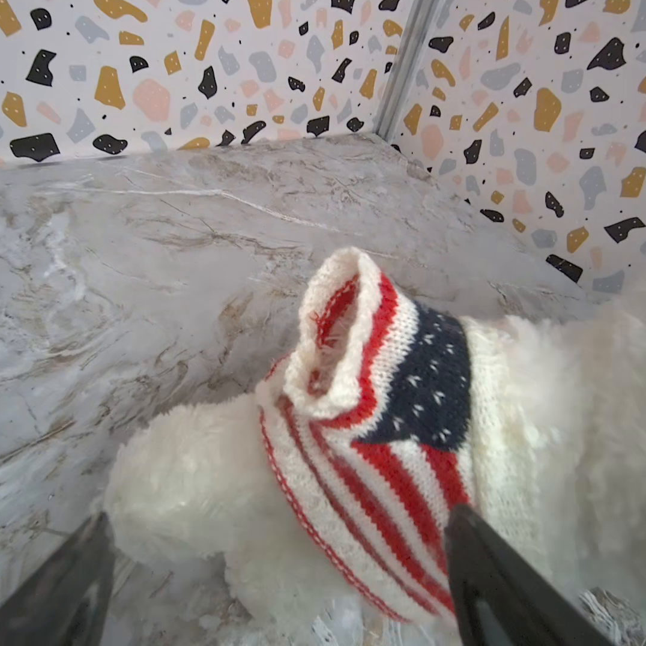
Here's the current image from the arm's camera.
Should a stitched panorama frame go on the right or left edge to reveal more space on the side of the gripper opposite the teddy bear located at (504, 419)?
left
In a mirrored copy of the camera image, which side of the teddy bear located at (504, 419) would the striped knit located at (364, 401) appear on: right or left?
right
